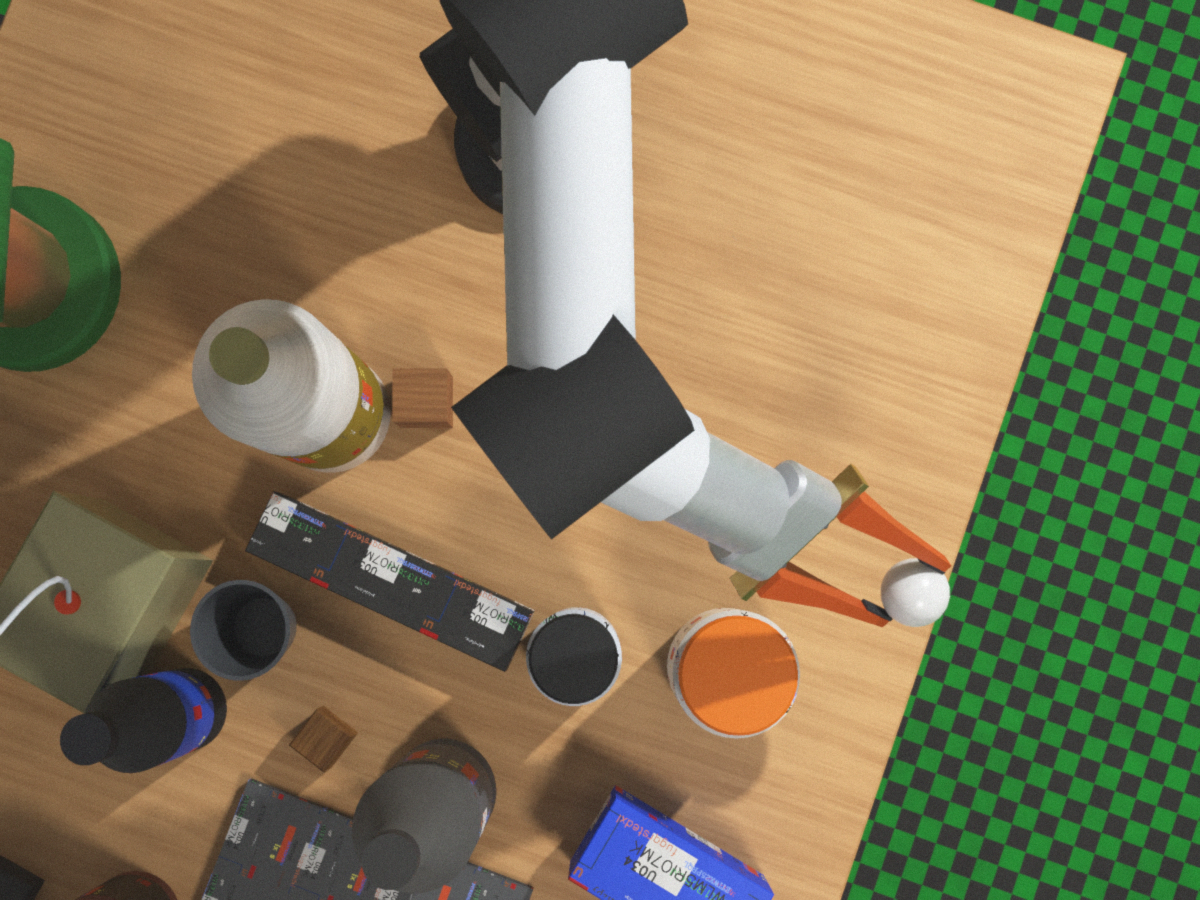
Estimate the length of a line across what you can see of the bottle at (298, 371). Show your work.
True size ≈ 8.2 cm
Endpoints: (267, 451), (318, 322)
Size in the image = √((318 − 267)² + (451 − 322)²) = 139 px
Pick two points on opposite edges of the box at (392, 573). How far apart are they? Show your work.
True size ≈ 4.7 cm
Endpoints: (375, 611), (404, 550)
Size in the image = √((404 − 375)² + (611 − 550)²) = 68 px
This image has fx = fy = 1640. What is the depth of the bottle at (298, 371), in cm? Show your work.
Distance = focal length × true size ÷ size in the image = 1640 × 8.2 ÷ 139 = 96.7 cm
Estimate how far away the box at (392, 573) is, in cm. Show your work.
Distance = focal length × true size ÷ size in the image = 1640 × 4.7 ÷ 68 = 113.4 cm
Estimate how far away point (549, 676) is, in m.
1.064
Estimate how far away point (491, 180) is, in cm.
118.7
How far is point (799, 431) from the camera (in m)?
1.207
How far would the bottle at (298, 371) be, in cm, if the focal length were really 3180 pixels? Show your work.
Distance = focal length × true size ÷ size in the image = 3180 × 8.2 ÷ 139 = 187.6 cm
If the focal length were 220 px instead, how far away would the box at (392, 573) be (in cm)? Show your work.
Distance = focal length × true size ÷ size in the image = 220 × 4.7 ÷ 68 = 15.2 cm
